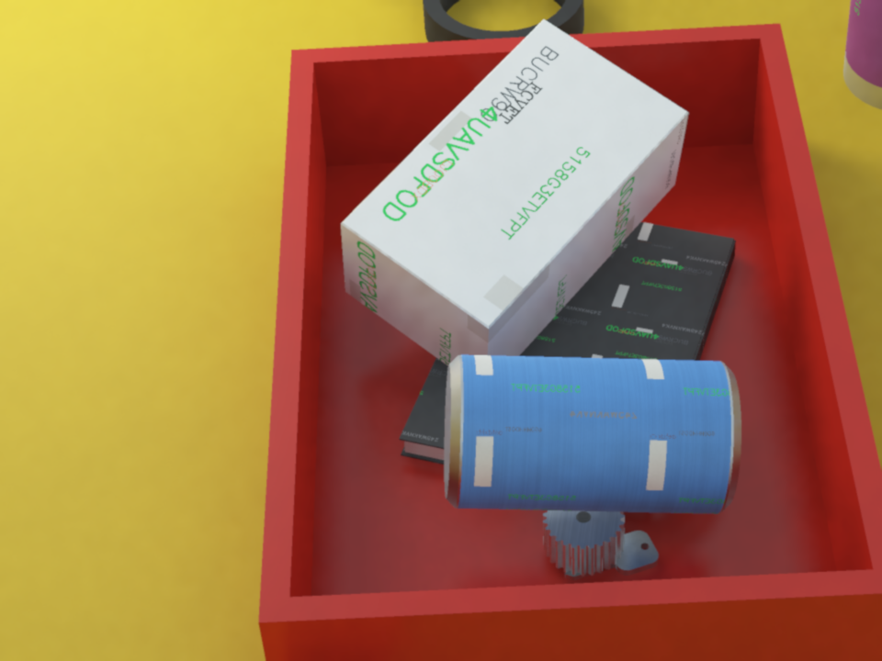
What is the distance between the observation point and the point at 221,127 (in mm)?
1168

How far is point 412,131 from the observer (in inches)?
43.97

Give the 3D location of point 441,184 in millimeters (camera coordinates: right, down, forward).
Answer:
(0, -69, 968)

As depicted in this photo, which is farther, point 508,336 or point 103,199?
point 103,199

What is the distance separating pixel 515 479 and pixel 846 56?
42.1cm

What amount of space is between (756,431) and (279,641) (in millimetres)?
272

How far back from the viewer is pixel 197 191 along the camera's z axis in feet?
3.70

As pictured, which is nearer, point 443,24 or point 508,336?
point 508,336

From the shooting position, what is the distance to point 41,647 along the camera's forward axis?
91.2 centimetres

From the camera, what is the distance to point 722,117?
1.11 m

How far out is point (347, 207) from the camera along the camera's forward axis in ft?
3.64

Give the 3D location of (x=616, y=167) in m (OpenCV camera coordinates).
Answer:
(0.083, -0.078, 0.973)

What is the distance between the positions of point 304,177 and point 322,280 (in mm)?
72

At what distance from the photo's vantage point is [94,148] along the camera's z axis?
3.807 ft

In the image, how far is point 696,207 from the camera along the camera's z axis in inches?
43.02

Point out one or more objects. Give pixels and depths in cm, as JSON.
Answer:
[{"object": "box", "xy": [513, 200], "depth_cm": 96.4}, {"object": "gear", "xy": [583, 539], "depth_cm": 90.6}]

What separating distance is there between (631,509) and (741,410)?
0.14m
